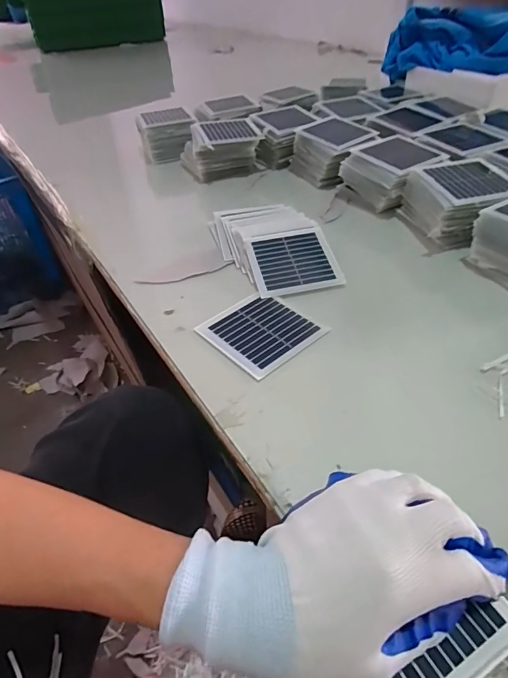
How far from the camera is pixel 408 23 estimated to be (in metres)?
0.818

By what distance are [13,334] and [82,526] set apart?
1.638m

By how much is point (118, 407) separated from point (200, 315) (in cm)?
12.2

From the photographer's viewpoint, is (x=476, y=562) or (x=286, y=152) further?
(x=286, y=152)

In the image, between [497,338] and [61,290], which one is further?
[61,290]

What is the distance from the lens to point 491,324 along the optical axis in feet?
1.342

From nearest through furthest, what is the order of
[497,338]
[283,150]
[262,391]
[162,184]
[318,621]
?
[318,621] < [262,391] < [497,338] < [283,150] < [162,184]

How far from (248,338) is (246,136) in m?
0.407

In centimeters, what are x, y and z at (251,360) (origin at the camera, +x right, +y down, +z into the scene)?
(-0.3, 1.9, 37.6)

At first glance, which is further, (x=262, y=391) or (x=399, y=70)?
(x=399, y=70)

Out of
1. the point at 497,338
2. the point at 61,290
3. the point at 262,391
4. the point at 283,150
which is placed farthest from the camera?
the point at 61,290

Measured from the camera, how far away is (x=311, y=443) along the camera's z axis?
1.034ft

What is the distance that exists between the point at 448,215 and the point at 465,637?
40.1cm

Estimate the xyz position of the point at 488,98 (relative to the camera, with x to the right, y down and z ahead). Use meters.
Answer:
(0.391, -0.400, 0.701)

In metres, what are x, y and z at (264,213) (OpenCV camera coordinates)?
(0.014, -0.160, 0.538)

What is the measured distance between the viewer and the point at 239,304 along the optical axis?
0.438 meters

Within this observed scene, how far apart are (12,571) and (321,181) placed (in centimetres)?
60.4

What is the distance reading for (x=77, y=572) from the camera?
0.222 meters

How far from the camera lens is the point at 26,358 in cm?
153.4

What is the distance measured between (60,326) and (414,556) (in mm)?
1686

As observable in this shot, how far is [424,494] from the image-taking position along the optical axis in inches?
8.95

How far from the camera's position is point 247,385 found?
0.357 meters

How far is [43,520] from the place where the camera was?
0.242 metres
